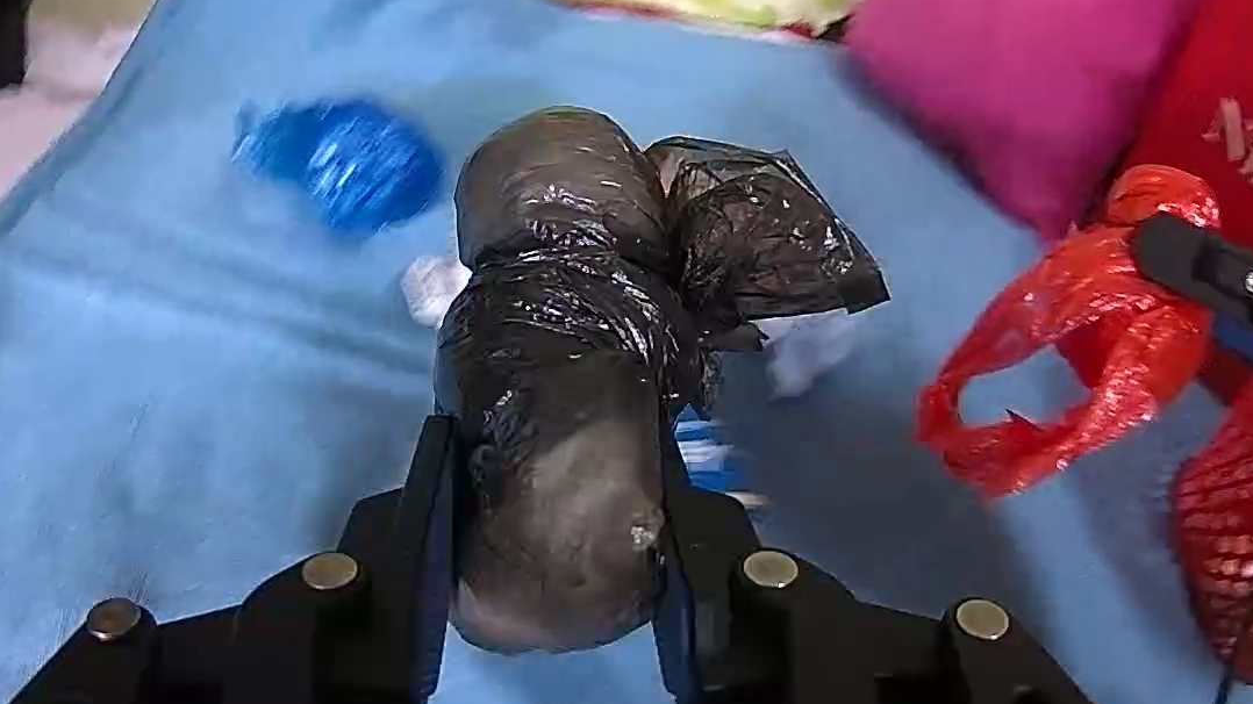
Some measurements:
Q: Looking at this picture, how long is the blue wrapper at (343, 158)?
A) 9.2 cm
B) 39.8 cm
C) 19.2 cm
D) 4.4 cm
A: A)
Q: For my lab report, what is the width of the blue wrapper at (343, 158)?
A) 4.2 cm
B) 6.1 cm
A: B)
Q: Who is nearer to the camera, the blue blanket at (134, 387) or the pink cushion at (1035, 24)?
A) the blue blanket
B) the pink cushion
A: A)
